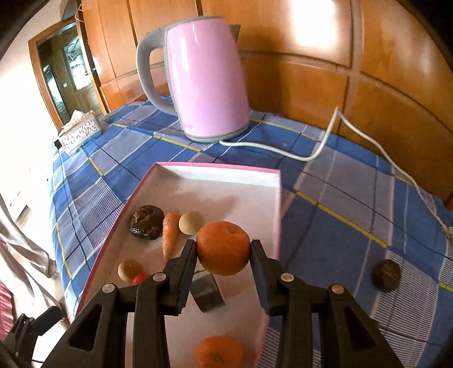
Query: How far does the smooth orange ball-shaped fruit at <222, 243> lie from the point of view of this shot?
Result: 11.0 centimeters.
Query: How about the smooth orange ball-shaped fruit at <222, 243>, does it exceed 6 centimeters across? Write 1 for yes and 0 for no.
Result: 0
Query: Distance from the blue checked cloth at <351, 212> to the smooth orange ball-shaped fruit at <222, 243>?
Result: 20.1 centimeters.
